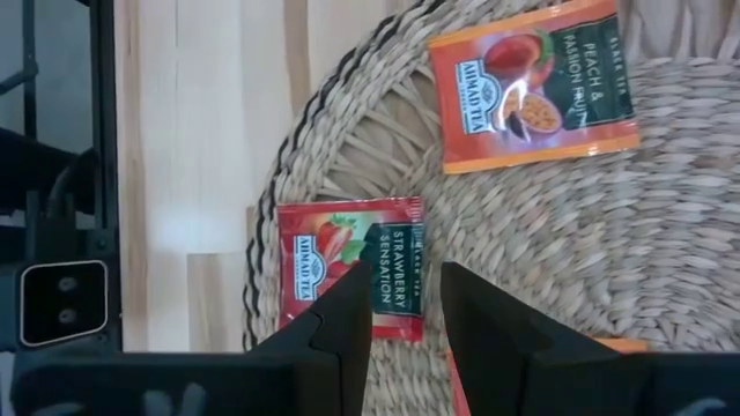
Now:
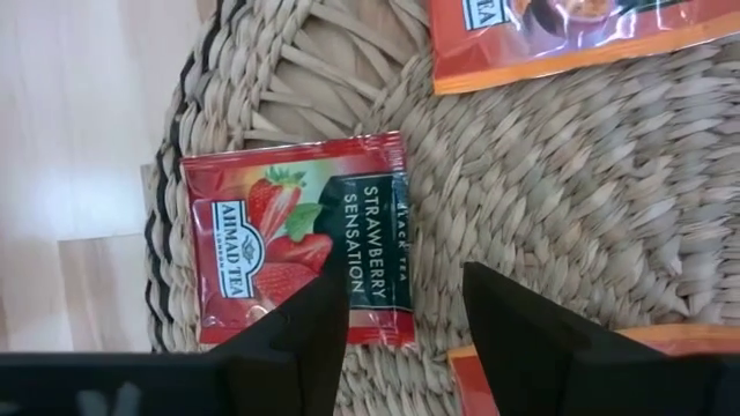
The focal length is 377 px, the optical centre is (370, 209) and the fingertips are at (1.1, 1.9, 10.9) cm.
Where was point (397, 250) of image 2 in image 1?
[413, 274]
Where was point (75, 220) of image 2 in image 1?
[200, 240]
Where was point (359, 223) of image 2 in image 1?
[389, 255]
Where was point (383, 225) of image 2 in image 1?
[405, 258]
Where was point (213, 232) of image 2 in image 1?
[293, 255]
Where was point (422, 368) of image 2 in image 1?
[428, 360]
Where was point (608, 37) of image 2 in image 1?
[558, 143]
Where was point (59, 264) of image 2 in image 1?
[186, 270]
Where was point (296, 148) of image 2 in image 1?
[351, 203]
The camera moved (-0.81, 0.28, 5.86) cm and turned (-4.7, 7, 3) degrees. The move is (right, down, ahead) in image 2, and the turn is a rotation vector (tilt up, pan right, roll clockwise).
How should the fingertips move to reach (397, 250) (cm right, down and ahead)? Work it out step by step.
Match in image 1: (413, 274)
Lens distortion: small
Without the rotation = (413, 274) rotated by (4.7, -7, -3) degrees = (369, 241)
Shift in x = 369 - 397 = -28 px
Pixels from centre = 369 - 370 = -1 px
Depth = (focal length * move right - pixels from centre * move ahead) / shift = (377 * (-0.81) - (-1) * 5.86) / (-28) = (-305.37 - (-5.86)) / (-28) = -299.51 / (-28) = 10.7 cm
Right of the camera = (x - centre x) * depth / focal length = (397 - 370) * 10.7 / 377 = 0.8 cm
Down from the camera = (y - centre y) * depth / focal length = (250 - 209) * 10.7 / 377 = 1.2 cm
Offset = (right, down, depth) - fingertips = (0.8, 1.2, 10.7) - (1.1, 1.9, 10.9) = (-0.3, -0.7, -0.2) cm
Between the fingers? yes
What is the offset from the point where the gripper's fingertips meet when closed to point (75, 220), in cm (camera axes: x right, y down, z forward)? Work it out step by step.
Match in image 1: (200, 240)
Lens distortion: small
Without the rotation = (200, 240) rotated by (4.7, -7, -3) degrees = (143, 221)
Shift in x = 143 - 75 = 68 px
Pixels from centre = 143 - 370 = -227 px
Depth = (focal length * move right - pixels from centre * move ahead) / shift = (377 * (-0.81) - (-227) * 5.86) / 68 = (-305.37 - (-1330.22)) / 68 = 1024.85 / 68 = 15.1 cm
Right of the camera ≈ -12.0 cm
Down from the camera ≈ 0.4 cm
Offset = (right, down, depth) - fingertips = (-12.0, 0.4, 15.1) - (1.1, 1.9, 10.9) = (-13.1, -1.5, 4.2) cm
Between the fingers? no
